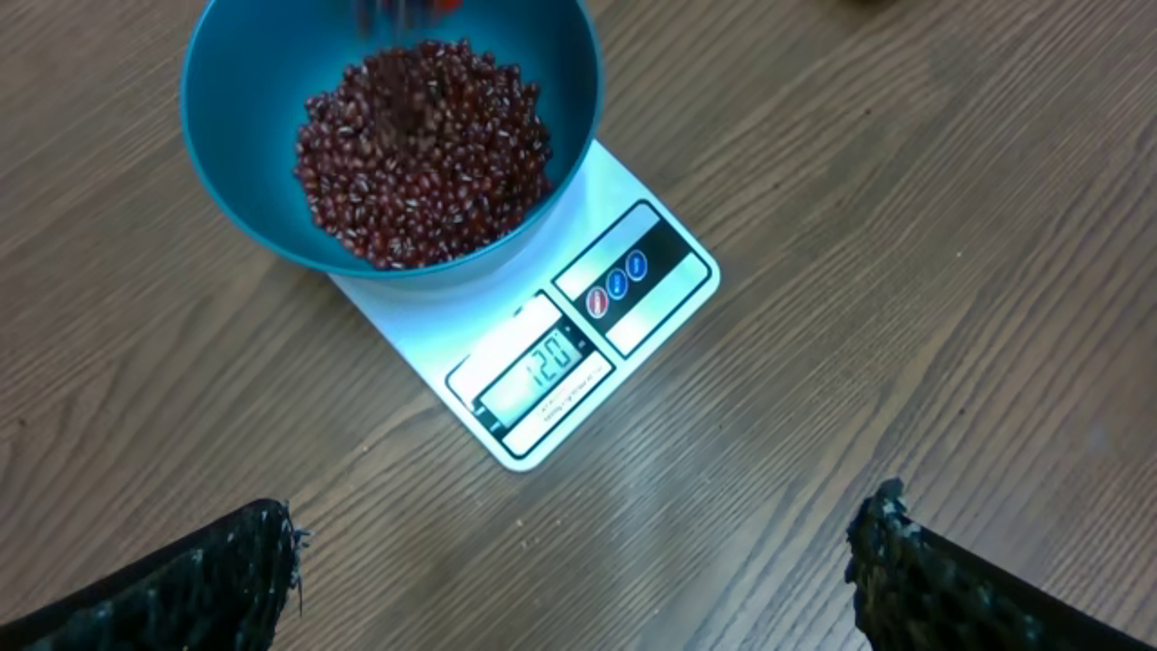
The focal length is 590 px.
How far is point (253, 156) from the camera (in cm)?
26.3
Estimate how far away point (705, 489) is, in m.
0.303
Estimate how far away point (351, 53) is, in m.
0.296
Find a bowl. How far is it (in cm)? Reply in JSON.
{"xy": [235, 109], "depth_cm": 25.5}
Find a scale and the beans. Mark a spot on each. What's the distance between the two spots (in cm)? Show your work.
Scale: pixel (633, 335), depth ≈ 30.3 cm
Beans: pixel (425, 154), depth ≈ 27.7 cm
Offset across the image ≈ 13.2 cm
Depth offset = 30.3 − 27.7 = 2.6 cm
Straight-line distance = √(offset across the image² + depth offset²) = √(13.2² + 2.6²) = 13.5 cm
